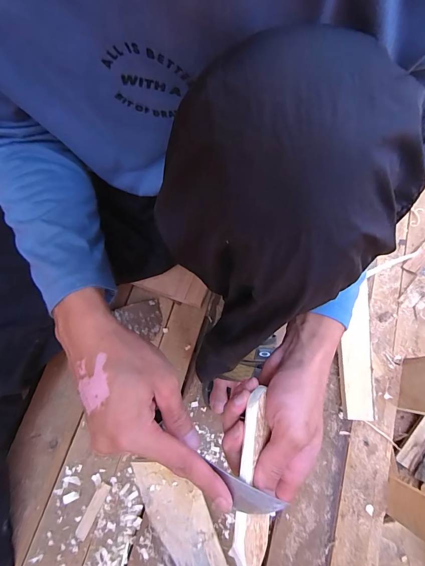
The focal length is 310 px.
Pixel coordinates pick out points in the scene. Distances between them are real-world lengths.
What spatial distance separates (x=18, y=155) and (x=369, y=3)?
0.296 m

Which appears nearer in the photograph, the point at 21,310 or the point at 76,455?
the point at 21,310

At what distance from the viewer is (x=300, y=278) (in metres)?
0.158

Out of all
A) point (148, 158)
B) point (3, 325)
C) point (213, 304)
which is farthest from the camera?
point (213, 304)

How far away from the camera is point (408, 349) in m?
0.580

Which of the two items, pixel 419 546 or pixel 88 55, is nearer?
pixel 88 55

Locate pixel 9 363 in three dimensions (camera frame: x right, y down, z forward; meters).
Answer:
(-0.252, 0.101, 0.390)

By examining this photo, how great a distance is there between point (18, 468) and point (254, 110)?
0.637 m

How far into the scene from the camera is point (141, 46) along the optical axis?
20.3 centimetres

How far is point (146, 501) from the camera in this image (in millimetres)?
486

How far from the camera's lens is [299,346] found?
0.943 ft

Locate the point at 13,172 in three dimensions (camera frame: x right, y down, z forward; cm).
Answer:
(-18.7, -10.4, 29.4)

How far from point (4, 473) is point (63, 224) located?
16.26 inches

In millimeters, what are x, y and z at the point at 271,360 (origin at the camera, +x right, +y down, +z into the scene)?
(57, 76, 306)

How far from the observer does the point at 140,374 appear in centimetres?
24.1

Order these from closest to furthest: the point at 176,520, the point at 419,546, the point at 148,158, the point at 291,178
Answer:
the point at 291,178, the point at 148,158, the point at 176,520, the point at 419,546

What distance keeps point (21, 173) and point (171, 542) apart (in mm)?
531

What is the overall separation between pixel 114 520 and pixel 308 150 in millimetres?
600

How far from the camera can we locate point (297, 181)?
12.8cm

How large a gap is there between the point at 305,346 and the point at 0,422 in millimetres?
442

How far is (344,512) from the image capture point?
498 mm

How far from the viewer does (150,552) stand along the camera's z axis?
48.0cm

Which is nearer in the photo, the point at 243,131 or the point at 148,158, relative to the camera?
the point at 243,131
